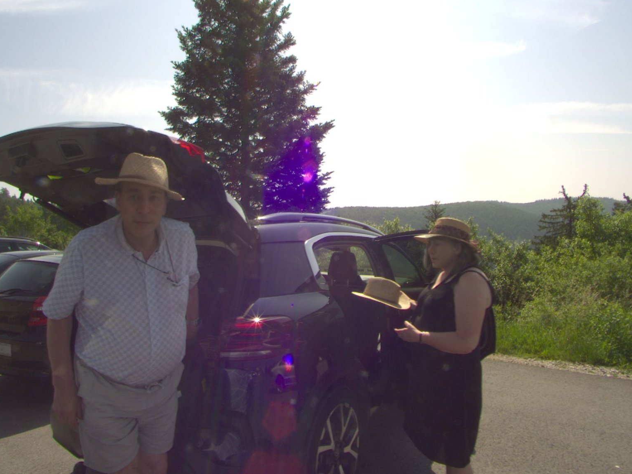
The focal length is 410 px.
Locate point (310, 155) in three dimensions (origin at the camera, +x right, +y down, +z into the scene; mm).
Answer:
(-199, -2509, 13042)

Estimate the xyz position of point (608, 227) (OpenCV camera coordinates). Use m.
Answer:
(9.85, -0.28, 14.29)

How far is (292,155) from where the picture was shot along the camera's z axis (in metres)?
12.8

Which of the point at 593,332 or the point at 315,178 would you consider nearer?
the point at 593,332

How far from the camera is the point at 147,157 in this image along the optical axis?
132 centimetres

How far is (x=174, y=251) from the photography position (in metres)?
1.48

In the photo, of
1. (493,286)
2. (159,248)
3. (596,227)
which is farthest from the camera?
(596,227)

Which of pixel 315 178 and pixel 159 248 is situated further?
pixel 315 178

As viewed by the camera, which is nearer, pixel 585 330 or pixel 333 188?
pixel 585 330

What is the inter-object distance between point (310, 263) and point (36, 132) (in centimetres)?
147

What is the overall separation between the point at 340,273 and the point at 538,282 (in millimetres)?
14816

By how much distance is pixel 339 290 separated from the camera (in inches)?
132

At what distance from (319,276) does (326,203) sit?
1218cm

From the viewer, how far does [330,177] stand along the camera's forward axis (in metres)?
13.5

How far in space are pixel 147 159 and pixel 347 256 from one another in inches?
88.4

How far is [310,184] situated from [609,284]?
8.64m

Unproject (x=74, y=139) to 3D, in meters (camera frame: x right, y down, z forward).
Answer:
(-0.91, -0.35, 1.48)

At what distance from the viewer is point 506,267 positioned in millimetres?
18145

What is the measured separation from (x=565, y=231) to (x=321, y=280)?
63300 mm

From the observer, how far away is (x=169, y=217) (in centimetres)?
152

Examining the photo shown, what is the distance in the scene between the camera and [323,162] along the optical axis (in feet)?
42.4

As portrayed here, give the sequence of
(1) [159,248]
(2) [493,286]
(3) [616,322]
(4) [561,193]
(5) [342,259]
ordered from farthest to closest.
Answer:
1. (4) [561,193]
2. (3) [616,322]
3. (5) [342,259]
4. (2) [493,286]
5. (1) [159,248]

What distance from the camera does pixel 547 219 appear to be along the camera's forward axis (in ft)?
187
